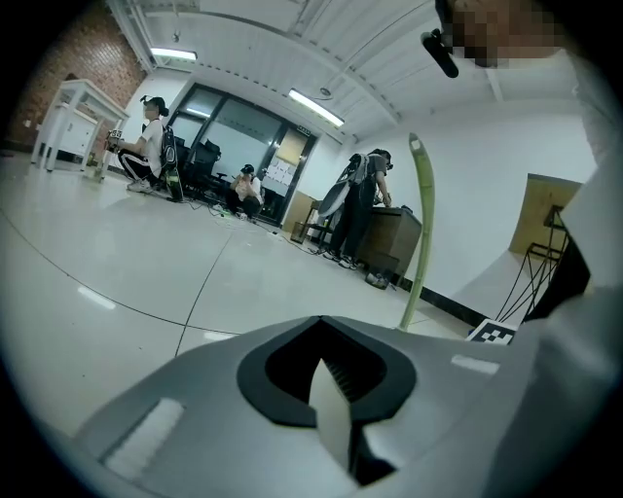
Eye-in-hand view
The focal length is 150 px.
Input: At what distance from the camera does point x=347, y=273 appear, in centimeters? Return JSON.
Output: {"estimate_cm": 116.8}
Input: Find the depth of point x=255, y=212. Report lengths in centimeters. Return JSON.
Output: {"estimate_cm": 242.0}
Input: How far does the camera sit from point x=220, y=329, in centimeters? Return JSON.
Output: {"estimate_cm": 20.7}
